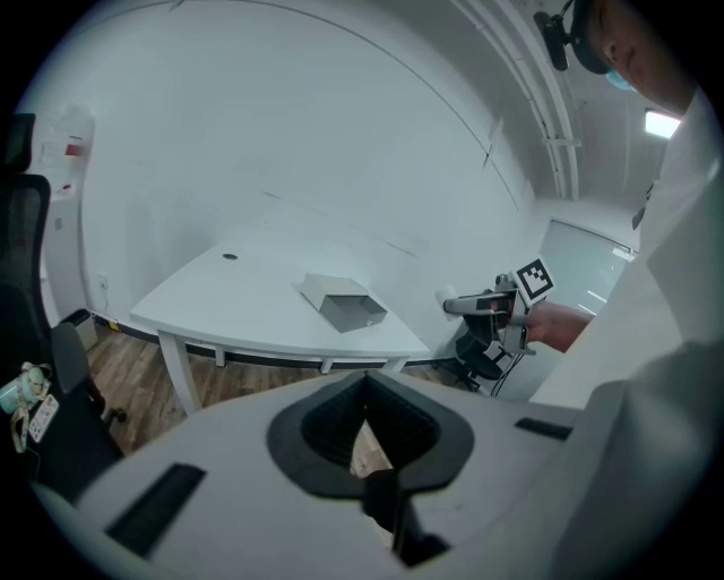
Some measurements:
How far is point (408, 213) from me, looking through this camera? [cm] 97.7cm
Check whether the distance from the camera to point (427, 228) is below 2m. yes
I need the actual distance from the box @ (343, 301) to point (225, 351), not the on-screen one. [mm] 890mm
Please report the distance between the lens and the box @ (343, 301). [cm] 63.9cm
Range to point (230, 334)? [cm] 30.0cm
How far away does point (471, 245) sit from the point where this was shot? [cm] 131.9cm
